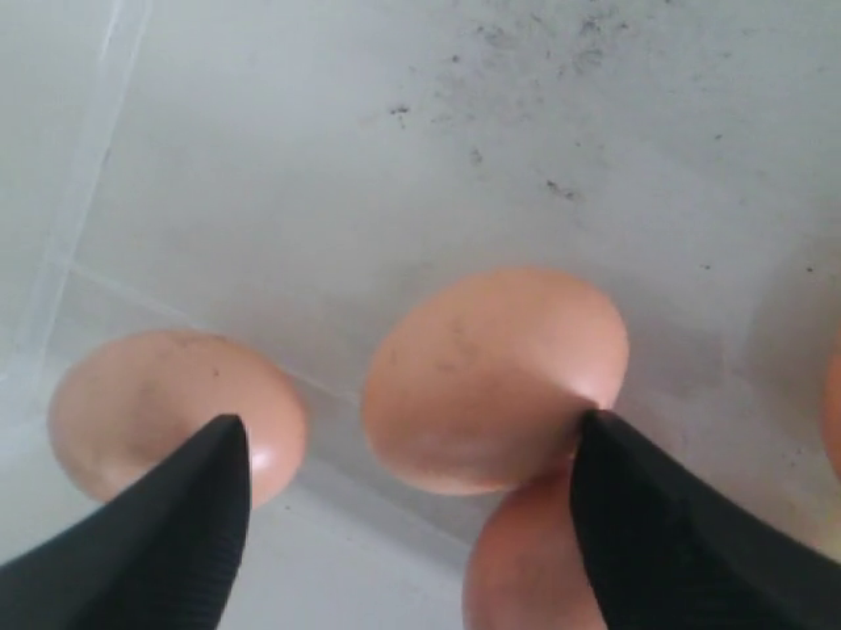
Please report the left/right offset of the brown egg seen at (126, 406) from the gripper. [millimetres] Answer in JSON. Count left as positive.
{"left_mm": 59}
remaining gripper advance to the brown egg seen at (126, 406)? [millimetres] Answer in JSON.
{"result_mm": 16}
vertical offset of the brown egg seen at (126, 406) from the tool axis in the end effector's frame? [millimetres] Answer in JSON. Positive means down.
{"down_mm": -2}
